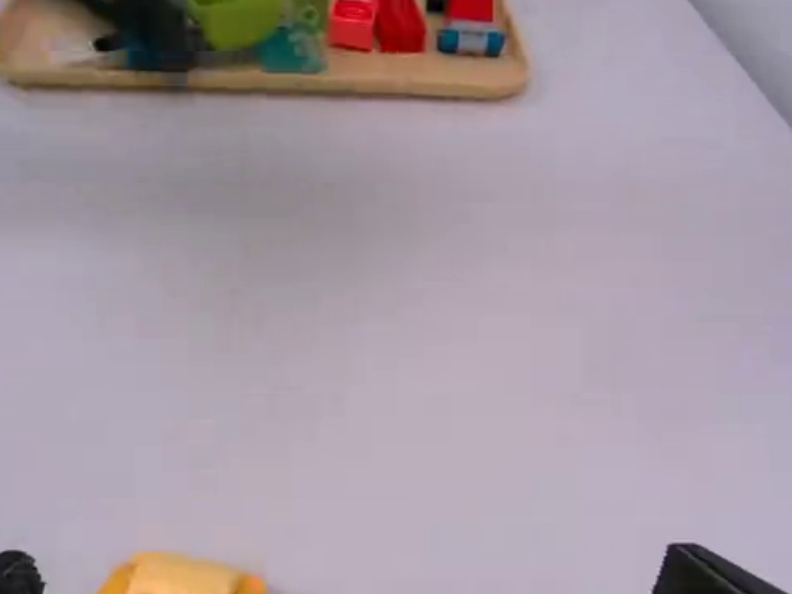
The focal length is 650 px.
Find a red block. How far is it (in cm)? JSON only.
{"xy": [399, 15], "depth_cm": 46.7}
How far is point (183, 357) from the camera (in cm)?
30.6
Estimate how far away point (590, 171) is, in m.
0.41
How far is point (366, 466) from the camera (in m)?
0.28
